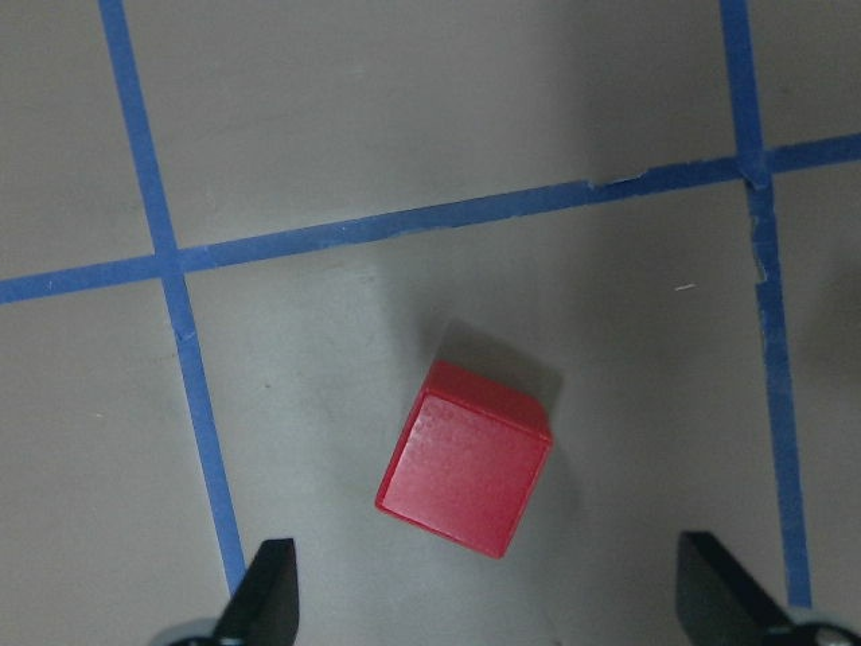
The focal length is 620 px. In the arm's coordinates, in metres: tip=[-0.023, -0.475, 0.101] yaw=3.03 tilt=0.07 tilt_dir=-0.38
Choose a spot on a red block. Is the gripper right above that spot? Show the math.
Red block: at (476, 440)
Where the gripper would land: (482, 480)
Gap right in the image ≈ -0.002 m
Gap up in the image ≈ 0.014 m
Image right, in the arm's axes = (cos(yaw), sin(yaw)) = (cos(3.03), sin(3.03)) = (-0.994, 0.111)
Image up, in the arm's axes = (-sin(yaw), cos(yaw)) = (-0.111, -0.994)
Move = gap right * image right + gap up * image up = -0.002 * (-0.994, 0.111) + 0.014 * (-0.111, -0.994) = (0.000, -0.014) m
Goal = tip + move = (-0.023, -0.475) + (0.000, -0.014) = (-0.023, -0.489) m
Distance to move = sqrt(0.000^2 + (-0.014)^2) = 0.014 m
Lined up (within 0.02 m)? 0.014 < 0.02, so yes
